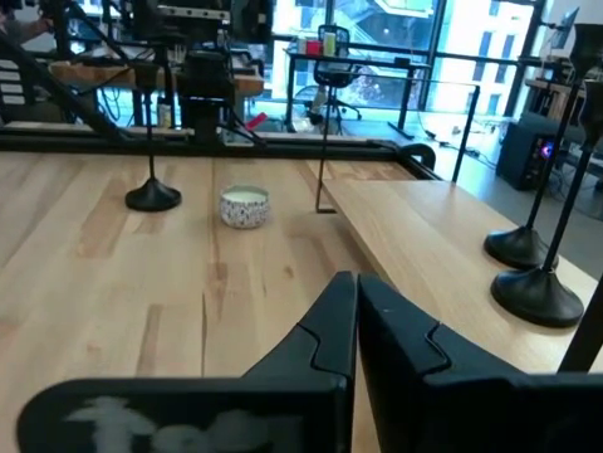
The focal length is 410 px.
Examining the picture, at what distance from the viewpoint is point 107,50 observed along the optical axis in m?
1.715

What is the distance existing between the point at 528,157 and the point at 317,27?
2.276 metres

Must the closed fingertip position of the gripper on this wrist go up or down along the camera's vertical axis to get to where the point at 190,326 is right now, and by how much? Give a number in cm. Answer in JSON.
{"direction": "down", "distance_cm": 6.2}

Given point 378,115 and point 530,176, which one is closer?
point 530,176

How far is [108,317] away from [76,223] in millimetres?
184

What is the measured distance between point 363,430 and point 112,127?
0.636 m

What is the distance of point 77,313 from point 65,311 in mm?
10

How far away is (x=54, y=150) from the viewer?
67.9 cm

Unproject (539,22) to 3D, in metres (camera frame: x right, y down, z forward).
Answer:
(2.439, -2.090, 3.995)

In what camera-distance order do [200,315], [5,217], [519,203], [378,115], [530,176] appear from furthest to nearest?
[378,115] → [530,176] → [519,203] → [5,217] → [200,315]

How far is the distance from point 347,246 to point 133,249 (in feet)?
0.759

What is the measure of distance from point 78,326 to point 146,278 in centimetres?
7.5

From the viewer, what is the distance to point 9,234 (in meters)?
0.438

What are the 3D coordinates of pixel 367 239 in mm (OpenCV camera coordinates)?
(65, 13, 396)

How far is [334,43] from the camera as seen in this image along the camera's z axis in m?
3.890

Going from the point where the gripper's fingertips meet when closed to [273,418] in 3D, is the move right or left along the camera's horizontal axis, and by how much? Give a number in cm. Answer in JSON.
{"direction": "left", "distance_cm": 2.0}

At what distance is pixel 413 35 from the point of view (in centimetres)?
399.0

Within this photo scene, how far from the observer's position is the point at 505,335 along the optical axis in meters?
0.283

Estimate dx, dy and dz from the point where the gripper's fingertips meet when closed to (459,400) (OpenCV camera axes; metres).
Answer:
(0.001, 0.001, -0.063)

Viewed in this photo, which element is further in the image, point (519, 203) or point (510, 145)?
point (510, 145)

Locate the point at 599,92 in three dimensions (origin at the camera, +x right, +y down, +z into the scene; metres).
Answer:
(0.225, -0.101, 0.291)

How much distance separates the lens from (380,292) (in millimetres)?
91

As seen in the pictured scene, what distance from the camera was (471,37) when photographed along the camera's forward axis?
13.262ft

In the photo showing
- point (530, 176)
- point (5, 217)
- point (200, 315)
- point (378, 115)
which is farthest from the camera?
point (378, 115)

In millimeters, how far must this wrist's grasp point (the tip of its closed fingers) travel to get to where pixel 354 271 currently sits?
323

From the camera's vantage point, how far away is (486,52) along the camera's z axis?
411.0 centimetres

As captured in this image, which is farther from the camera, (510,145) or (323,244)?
(510,145)
